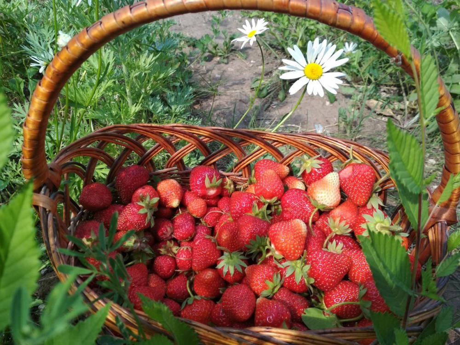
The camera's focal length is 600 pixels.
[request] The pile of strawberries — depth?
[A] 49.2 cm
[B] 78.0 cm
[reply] [A] 49.2 cm
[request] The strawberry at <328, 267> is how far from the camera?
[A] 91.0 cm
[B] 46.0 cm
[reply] [B] 46.0 cm
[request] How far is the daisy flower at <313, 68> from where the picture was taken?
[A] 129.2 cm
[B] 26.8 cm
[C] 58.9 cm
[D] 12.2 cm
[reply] [C] 58.9 cm
